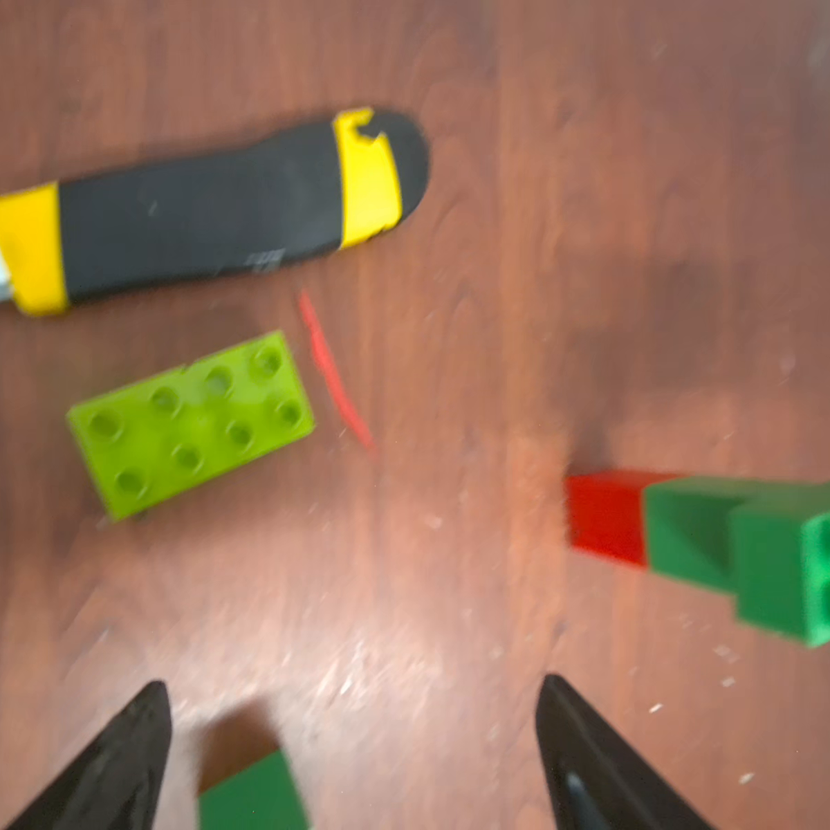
Which is closer to the end-of-arm tool, the black-and-yellow utility knife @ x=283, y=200 or the lime brick @ x=172, y=430?

The lime brick

wrist view, fingers at the red scrap @ x=324, y=361, up or down?

Up

The red scrap @ x=324, y=361 — how far ahead of the fingertips along the approach axis? A rough figure will do.

10 centimetres

can u tell if the red scrap @ x=324, y=361 is left or right of gripper

Left

